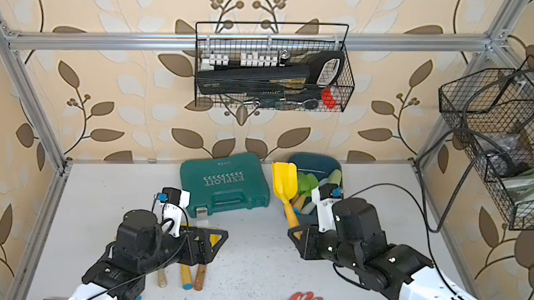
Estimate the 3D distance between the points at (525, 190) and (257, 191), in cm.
59.7
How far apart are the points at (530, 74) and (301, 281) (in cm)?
68.5
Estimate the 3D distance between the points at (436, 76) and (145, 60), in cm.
77.4
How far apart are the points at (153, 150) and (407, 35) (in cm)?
78.1
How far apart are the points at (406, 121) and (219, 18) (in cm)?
64.3
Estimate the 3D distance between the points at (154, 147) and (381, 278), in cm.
85.1
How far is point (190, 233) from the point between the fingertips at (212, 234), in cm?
10.7
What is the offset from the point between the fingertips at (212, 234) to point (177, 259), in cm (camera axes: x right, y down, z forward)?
-6.4, 3.9, -8.7
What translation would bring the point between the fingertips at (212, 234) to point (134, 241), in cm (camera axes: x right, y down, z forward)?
-12.2, -0.6, -18.9
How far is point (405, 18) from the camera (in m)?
0.901
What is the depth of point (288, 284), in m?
0.965
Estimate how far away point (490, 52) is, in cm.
92.4
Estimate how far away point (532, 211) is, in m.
0.654
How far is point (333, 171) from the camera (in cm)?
114.5
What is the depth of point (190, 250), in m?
0.692
